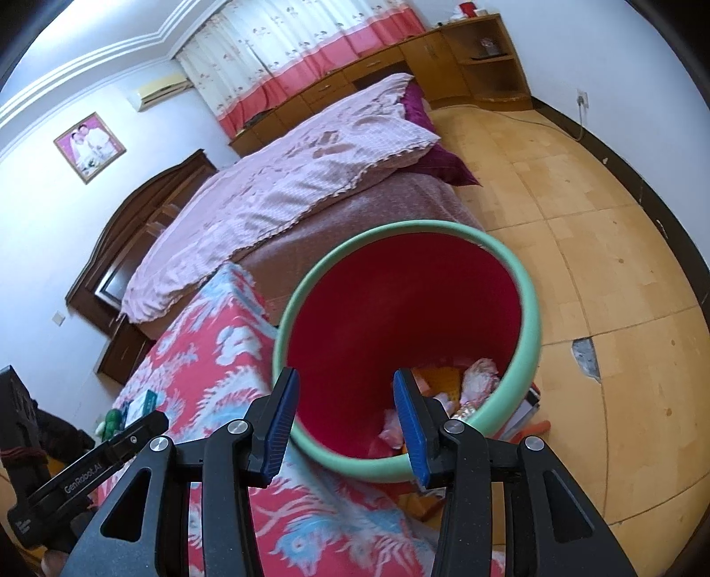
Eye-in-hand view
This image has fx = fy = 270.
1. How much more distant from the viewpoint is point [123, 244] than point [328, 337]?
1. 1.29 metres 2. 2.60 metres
1
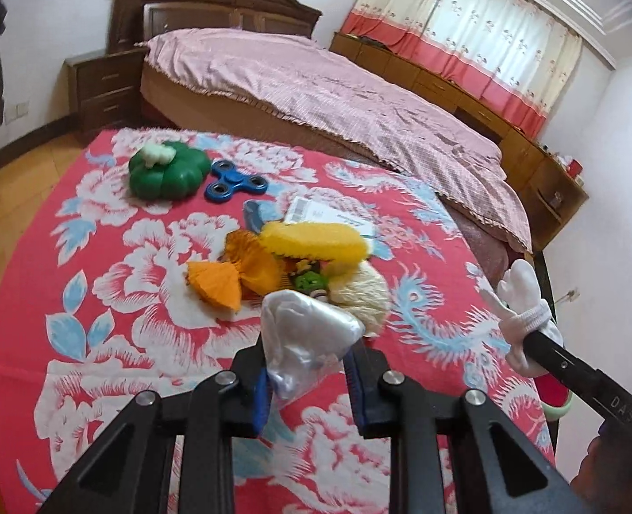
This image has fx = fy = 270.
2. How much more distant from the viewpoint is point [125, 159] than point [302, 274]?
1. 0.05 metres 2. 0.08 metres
1
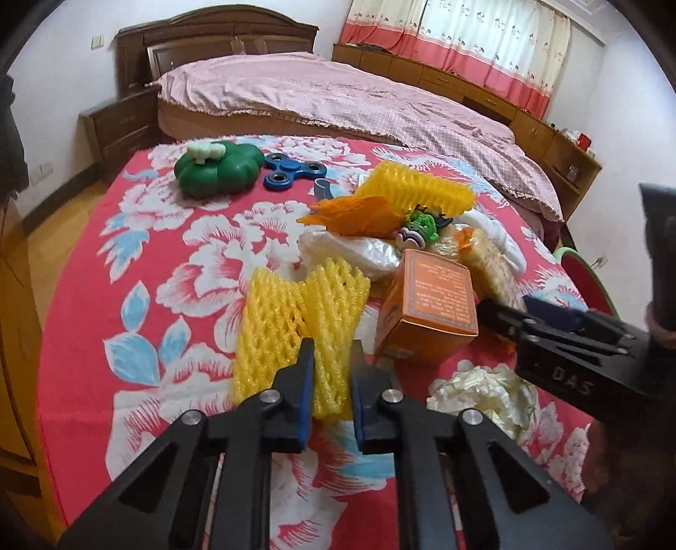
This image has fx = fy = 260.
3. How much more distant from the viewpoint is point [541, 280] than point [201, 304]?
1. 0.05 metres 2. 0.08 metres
2
